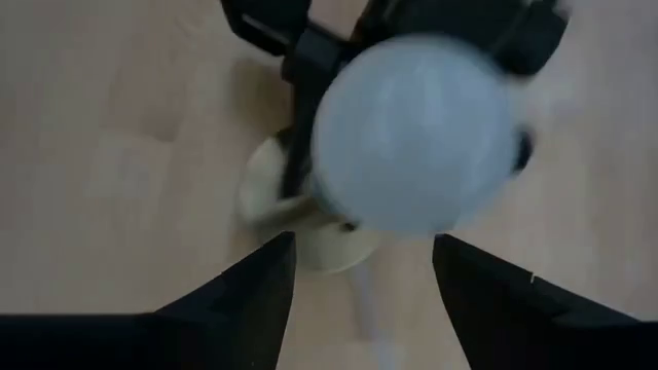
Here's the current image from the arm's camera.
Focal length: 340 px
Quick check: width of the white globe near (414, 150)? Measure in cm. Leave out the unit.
6
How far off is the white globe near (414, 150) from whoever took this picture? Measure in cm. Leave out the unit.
10
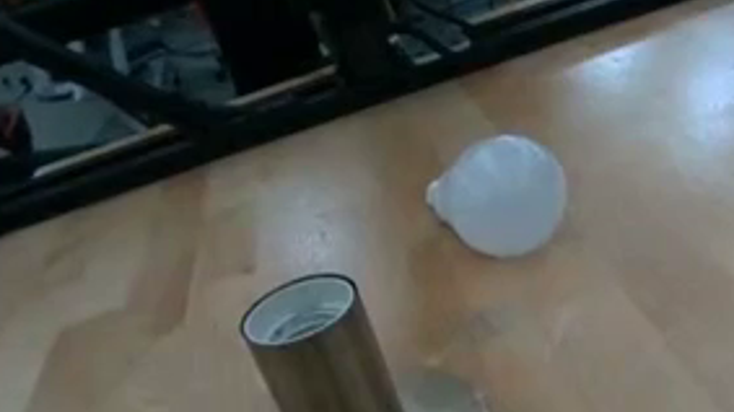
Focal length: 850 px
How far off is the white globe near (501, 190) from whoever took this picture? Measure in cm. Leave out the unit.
41
